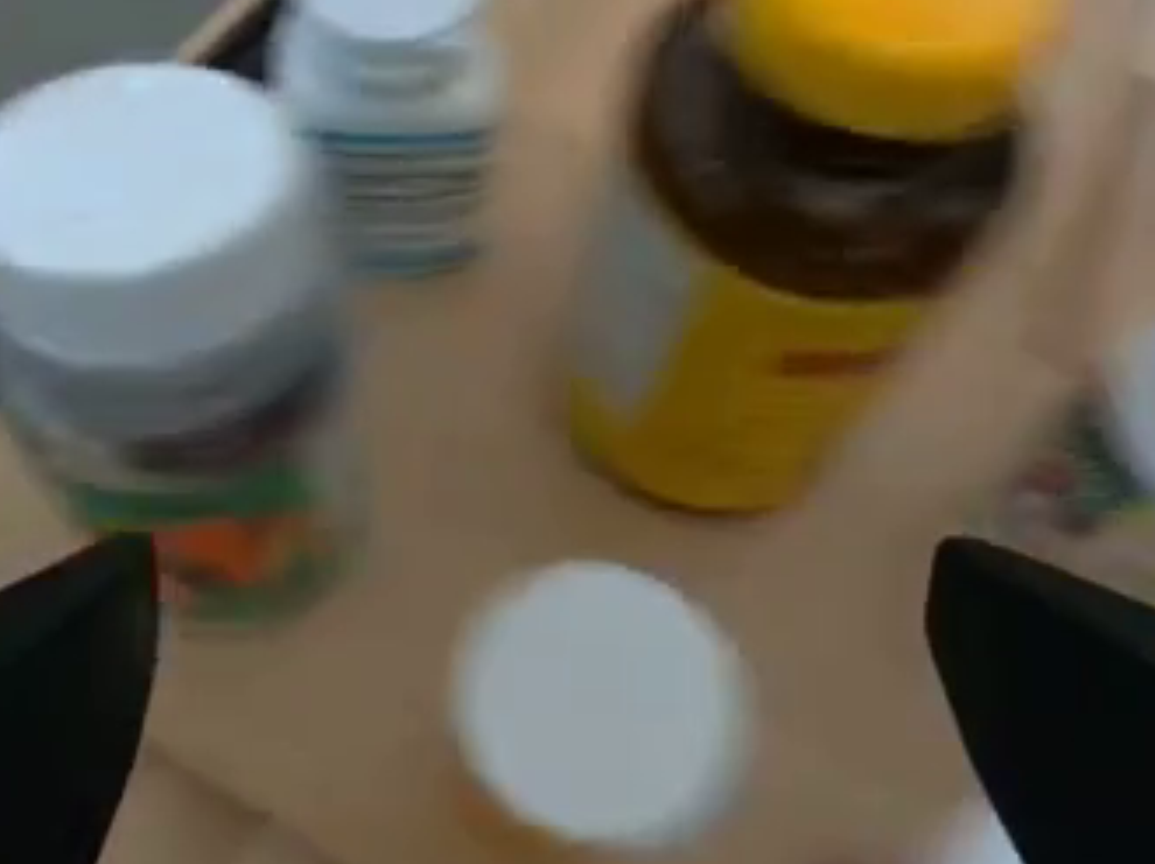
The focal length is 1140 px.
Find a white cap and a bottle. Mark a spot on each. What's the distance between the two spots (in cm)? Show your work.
White cap: at (603, 676), depth ≈ 18.1 cm
Bottle: at (820, 169), depth ≈ 17.8 cm
Offset across the image ≈ 8.7 cm
Depth offset = 18.1 − 17.8 = 0.3 cm
Distance = √(offset across the image² + depth offset²) = √(8.7² + 0.3²) = 8.7 cm
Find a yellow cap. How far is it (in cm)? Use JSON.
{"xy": [897, 5], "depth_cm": 16.1}
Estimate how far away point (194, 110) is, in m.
0.16
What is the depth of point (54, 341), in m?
0.17
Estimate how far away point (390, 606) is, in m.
0.25
